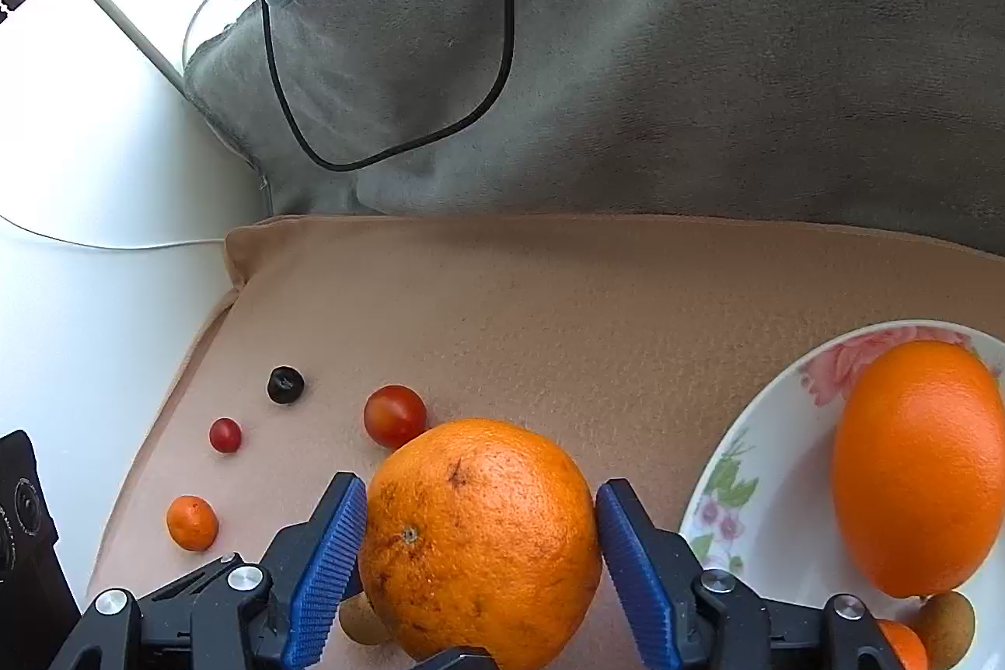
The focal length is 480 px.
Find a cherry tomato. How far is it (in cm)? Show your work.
Position in the image: (392, 411)
Edge pixels: (368, 432), (419, 398)
Size in the image = √((419 − 368)² + (432 − 398)²) = 61 px
Real size ≈ 3.1 cm
Depth = focal length × real size ÷ size in the image = 480 × 3.1 ÷ 61 = 24.4 cm
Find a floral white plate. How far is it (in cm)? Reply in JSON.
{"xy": [759, 517], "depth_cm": 13.1}
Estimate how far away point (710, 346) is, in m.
0.19
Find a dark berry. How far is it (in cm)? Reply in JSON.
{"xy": [284, 387], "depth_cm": 29.5}
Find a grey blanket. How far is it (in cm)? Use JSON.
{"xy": [673, 36], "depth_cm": 12.3}
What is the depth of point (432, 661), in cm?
8.8
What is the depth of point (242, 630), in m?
0.06
